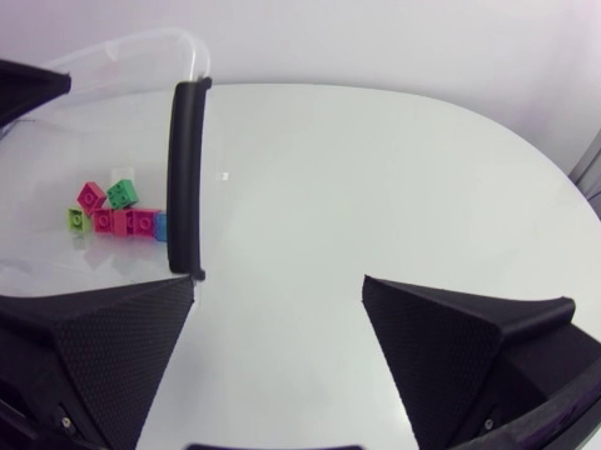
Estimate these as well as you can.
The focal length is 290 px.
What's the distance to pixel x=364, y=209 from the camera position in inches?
13.9
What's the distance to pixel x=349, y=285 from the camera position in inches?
11.7
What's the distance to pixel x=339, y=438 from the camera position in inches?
8.2
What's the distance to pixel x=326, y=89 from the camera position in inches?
20.3
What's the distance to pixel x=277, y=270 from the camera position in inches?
12.0
